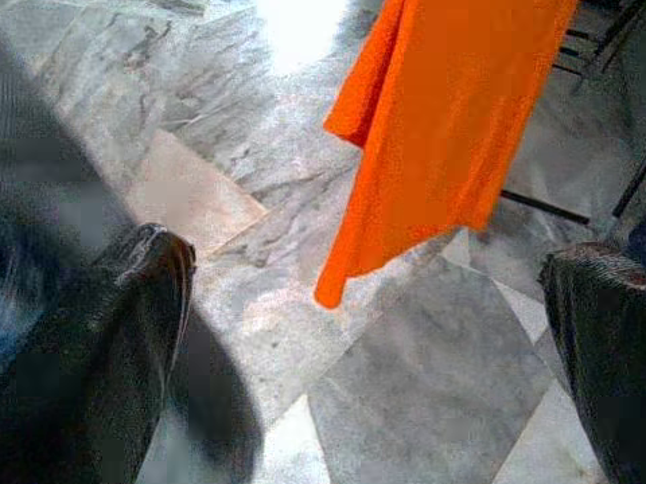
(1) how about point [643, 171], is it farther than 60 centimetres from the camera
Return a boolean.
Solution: true
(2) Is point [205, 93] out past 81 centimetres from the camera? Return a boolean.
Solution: true
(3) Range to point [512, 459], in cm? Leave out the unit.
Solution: 84.7
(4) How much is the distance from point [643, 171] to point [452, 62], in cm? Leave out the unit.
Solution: 68.2
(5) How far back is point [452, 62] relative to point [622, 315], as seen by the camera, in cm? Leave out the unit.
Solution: 53.0
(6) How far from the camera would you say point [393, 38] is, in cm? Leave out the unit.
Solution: 55.5
